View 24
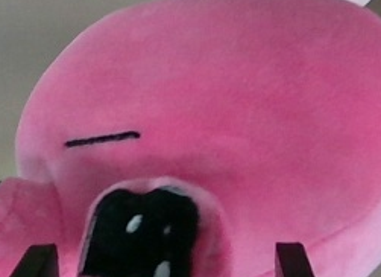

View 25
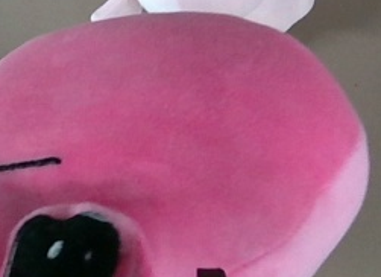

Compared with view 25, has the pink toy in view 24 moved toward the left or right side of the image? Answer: right
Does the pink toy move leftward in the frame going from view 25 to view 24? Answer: no
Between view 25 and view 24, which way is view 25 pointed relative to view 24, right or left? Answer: right
